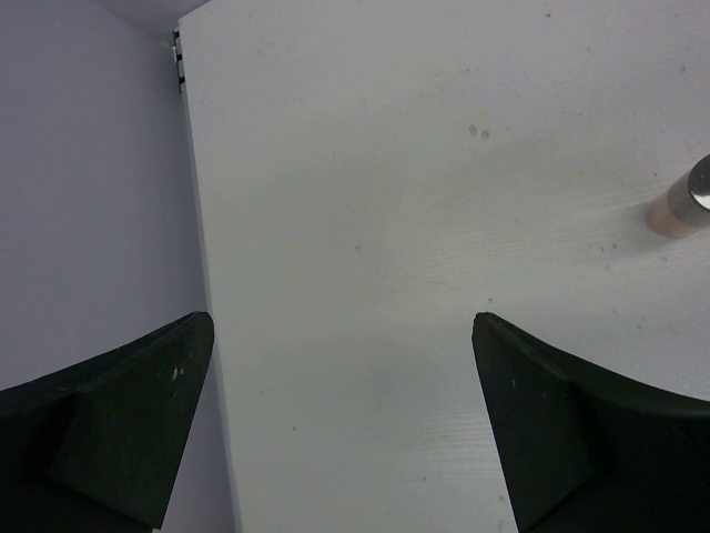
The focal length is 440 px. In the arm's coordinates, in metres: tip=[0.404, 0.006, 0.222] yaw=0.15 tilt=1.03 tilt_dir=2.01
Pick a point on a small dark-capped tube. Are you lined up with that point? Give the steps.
Small dark-capped tube: pixel (679, 213)
Going straight down, the gripper lands at: (470, 311)
Offset right in the image: about 0.125 m
Offset up in the image: about 0.051 m
Image right, in the arm's axes = (cos(yaw), sin(yaw)) = (cos(0.15), sin(0.15)) = (0.989, 0.149)
Image up, in the arm's axes = (-sin(yaw), cos(yaw)) = (-0.149, 0.989)
Move = offset right * image right + offset up * image up = 0.125 * (0.989, 0.149) + 0.051 * (-0.149, 0.989) = (0.116, 0.069) m
Target = tip + move = (0.404, 0.006) + (0.116, 0.069) = (0.520, 0.075) m
Length of the move = sqrt(0.116^2 + 0.069^2) = 0.135 m
Lined up (within 0.02 m)? 0.135 >= 0.02, so no
